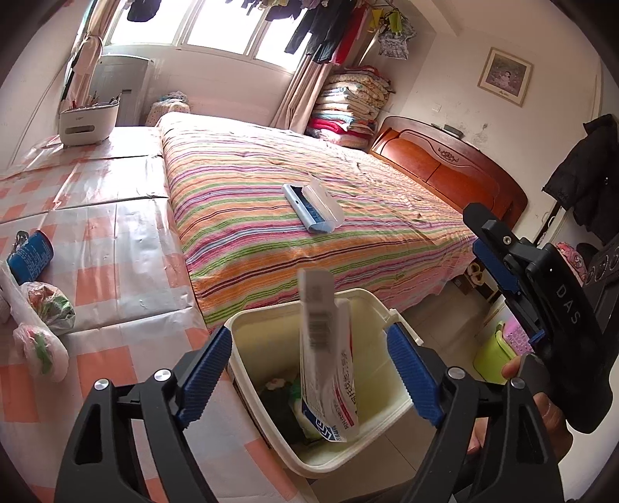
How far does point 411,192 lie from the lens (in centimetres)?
136.5

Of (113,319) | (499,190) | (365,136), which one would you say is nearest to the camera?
(113,319)

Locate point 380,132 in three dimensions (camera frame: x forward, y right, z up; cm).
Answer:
(225.6, 78.7, 144.2)

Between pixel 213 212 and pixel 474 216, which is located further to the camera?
pixel 213 212

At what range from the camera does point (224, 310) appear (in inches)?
10.73

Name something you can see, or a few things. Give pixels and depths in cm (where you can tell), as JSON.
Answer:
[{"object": "green tub", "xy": [499, 355], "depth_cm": 81.8}, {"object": "blue can", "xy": [31, 255]}, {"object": "cream trash bin", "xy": [390, 420], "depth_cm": 18.4}, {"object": "white holder", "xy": [89, 120]}, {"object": "checked table", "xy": [96, 217]}, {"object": "striped bed", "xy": [348, 174]}]

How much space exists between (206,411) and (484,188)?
2.215 m

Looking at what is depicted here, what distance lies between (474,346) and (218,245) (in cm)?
158.0

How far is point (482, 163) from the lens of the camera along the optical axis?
1.530 meters

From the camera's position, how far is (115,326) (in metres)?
0.157

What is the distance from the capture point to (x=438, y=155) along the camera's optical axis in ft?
6.017

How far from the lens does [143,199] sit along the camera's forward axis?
0.319 metres

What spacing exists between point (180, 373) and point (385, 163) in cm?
232.2

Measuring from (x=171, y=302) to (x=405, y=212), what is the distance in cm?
81.8

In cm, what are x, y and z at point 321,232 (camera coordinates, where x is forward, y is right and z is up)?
(42.1, 2.2, 5.4)

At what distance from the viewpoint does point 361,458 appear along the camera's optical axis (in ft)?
1.618

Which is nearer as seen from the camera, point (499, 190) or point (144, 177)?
point (144, 177)

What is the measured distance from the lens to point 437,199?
1.680 meters
